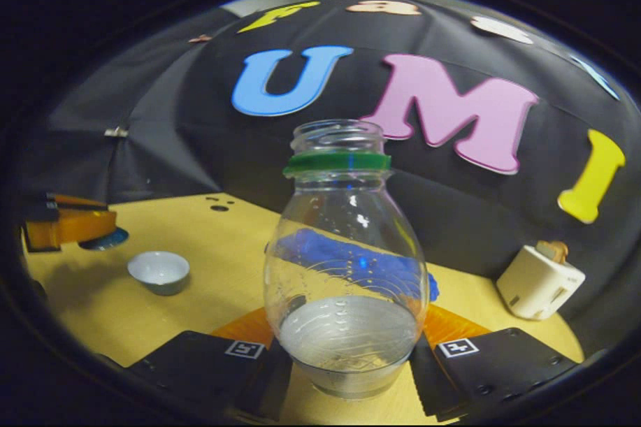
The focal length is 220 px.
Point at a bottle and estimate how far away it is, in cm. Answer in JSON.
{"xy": [344, 272], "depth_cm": 7.0}
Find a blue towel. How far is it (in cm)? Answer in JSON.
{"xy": [379, 272], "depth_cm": 7.2}
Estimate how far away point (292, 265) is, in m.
0.07
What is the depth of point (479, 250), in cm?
51.9
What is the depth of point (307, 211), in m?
0.07
